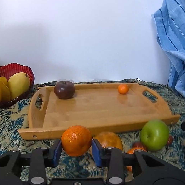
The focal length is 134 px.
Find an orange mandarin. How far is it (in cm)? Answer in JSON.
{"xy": [76, 140], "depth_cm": 13.6}
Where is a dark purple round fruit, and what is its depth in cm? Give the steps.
Location: (64, 90)
Opposite edges: (54, 90), (75, 90)
Apparent span = 75 − 54 = 21 px
Real span ≈ 6.4 cm
Distance from the camera = focal length × real span / apparent span = 134 × 6.4 / 21 = 40.8 cm
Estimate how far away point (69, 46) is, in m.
0.596
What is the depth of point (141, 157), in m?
0.084
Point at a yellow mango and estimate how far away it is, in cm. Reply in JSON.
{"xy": [18, 85], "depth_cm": 39.7}
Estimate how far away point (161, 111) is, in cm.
30.9
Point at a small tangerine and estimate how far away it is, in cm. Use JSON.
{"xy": [123, 88], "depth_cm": 42.0}
